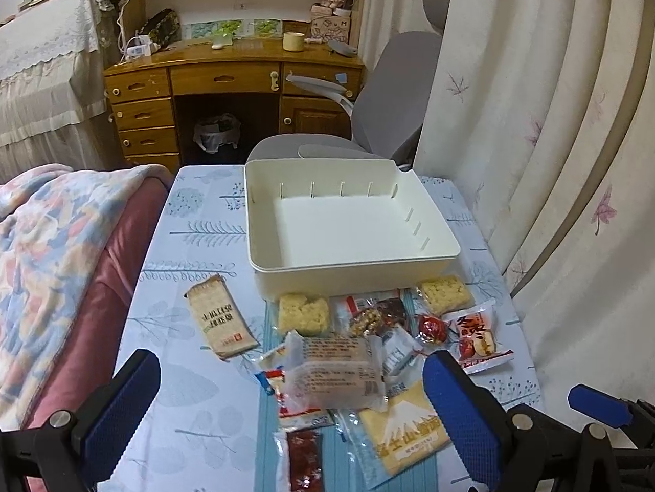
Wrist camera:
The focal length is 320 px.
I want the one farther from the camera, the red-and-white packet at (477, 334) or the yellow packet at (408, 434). red-and-white packet
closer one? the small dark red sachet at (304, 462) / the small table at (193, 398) small dark red sachet
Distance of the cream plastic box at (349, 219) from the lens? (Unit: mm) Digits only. 562
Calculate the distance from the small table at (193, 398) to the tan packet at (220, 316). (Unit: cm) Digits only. 11.7
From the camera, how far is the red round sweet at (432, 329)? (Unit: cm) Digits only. 39.3
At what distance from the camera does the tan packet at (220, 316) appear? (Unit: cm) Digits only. 41.6
